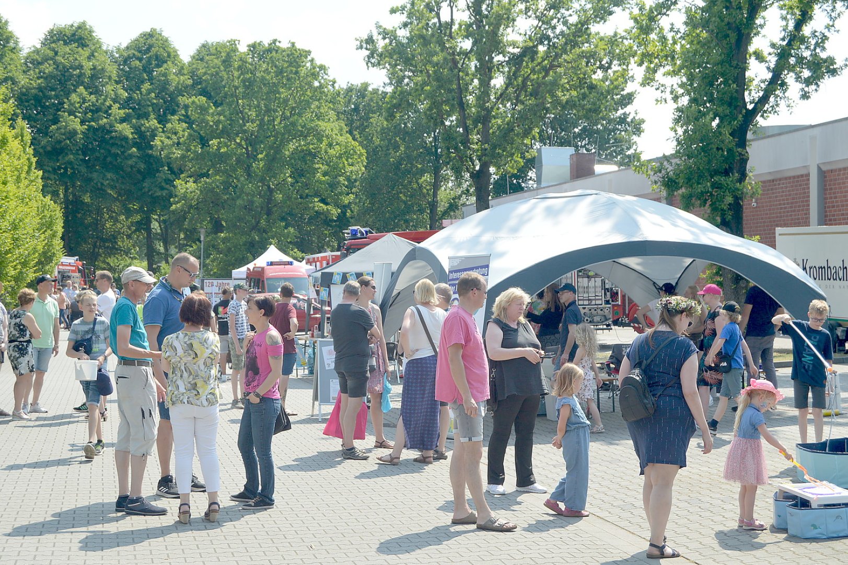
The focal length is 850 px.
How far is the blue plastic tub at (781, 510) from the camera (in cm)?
634.0
